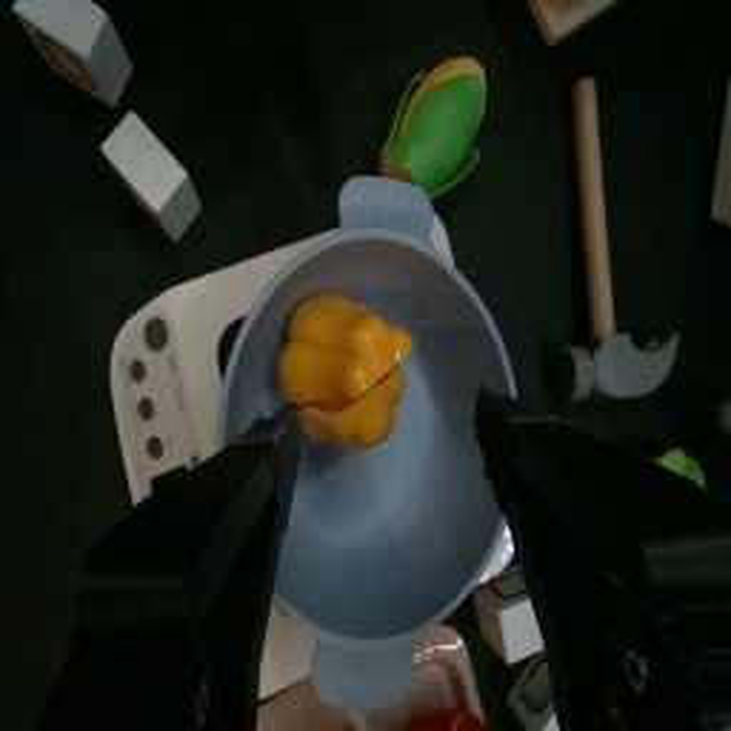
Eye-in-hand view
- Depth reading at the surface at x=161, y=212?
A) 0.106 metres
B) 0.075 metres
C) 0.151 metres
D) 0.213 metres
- D)
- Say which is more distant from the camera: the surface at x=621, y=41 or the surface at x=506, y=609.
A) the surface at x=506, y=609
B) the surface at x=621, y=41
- B)
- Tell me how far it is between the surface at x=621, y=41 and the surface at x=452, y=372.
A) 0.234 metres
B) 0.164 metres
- A)
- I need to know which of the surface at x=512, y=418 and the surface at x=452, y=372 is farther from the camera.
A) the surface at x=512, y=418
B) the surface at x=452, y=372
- B)
